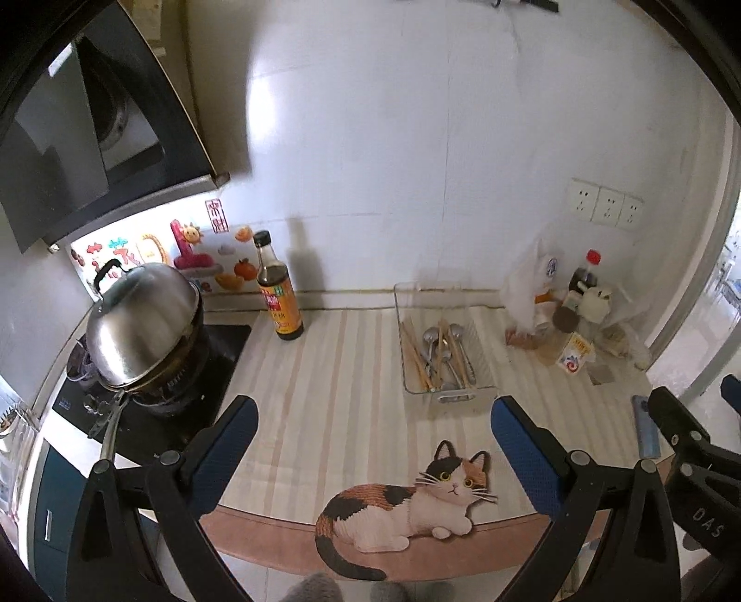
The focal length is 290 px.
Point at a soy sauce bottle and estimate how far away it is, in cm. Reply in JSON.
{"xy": [277, 296], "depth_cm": 50.5}
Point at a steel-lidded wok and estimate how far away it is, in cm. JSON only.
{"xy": [138, 324], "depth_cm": 35.1}
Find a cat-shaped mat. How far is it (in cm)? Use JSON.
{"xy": [408, 504], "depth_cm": 34.5}
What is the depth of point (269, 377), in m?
0.521
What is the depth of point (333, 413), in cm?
46.6
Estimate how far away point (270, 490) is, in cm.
35.9
